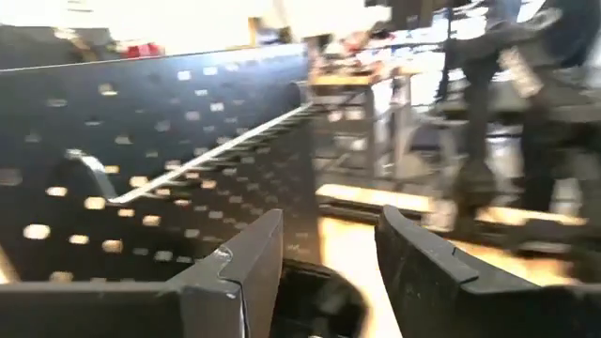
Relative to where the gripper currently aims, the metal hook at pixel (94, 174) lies 10.6 cm left and 0.7 cm up.
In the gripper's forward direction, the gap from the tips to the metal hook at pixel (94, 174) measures 3.3 cm.
